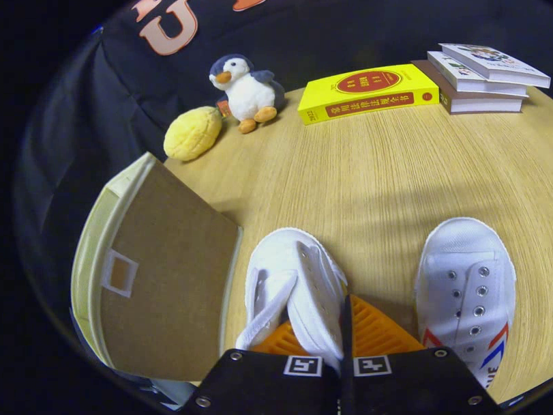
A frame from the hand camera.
> So which is further, the white canvas shoe at (293,283) or the yellow round plush at (193,133)?
A. the white canvas shoe
B. the yellow round plush
B
> So which is further, the yellow book at (368,91) or the surface at (476,314)?
A. the yellow book at (368,91)
B. the surface at (476,314)
A
> So which is further, the penguin toy at (245,91) or the wooden table at (371,170)?
A. the penguin toy
B. the wooden table
A
> So which is further, the surface at (214,226) or the surface at (429,318)?
A. the surface at (429,318)
B. the surface at (214,226)
B
> So which is further, the surface at (483,298) or the surface at (174,182)?
A. the surface at (483,298)
B. the surface at (174,182)
B
> Distance of the surface at (391,146) from camera < 58 cm?
A. Yes
B. No
A
